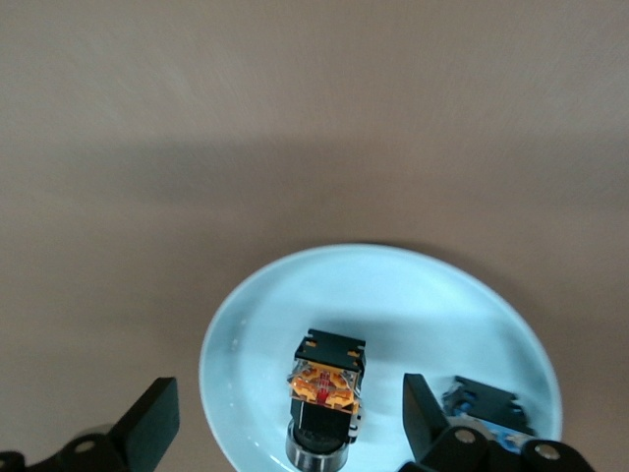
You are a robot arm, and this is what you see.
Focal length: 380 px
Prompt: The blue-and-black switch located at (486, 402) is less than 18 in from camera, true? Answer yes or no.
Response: Yes.

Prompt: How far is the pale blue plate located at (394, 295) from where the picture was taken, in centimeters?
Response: Around 19.3 cm.

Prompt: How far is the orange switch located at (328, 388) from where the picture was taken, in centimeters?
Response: Roughly 18.4 cm from the viewpoint.

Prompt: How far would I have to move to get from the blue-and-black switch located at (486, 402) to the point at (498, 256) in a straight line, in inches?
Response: Estimated: 2.8 in.

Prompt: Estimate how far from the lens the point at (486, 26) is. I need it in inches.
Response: 6.1 in.

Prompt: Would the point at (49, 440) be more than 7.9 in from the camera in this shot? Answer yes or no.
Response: Yes.

